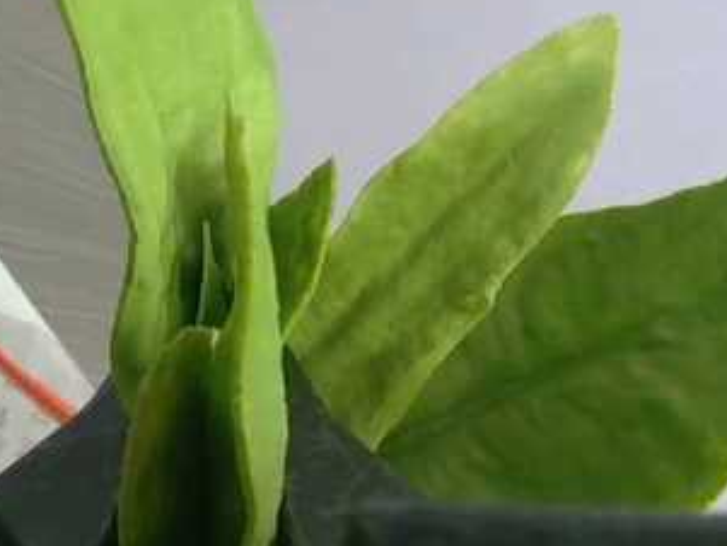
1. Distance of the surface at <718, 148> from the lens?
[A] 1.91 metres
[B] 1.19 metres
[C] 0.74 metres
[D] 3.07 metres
[C]
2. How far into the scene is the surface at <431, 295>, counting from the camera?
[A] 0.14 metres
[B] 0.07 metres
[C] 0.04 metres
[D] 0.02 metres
[A]
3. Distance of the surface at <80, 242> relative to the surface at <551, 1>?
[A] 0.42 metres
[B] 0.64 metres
[A]
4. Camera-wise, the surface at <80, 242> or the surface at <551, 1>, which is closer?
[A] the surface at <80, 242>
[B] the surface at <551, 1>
[A]
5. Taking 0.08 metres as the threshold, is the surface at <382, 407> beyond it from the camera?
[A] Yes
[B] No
[A]
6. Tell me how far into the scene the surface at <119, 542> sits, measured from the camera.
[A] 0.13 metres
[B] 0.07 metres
[B]
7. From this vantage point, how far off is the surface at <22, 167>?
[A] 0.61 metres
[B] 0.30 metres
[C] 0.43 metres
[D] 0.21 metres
[A]
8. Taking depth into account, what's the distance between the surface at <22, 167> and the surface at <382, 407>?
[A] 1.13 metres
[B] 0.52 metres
[B]
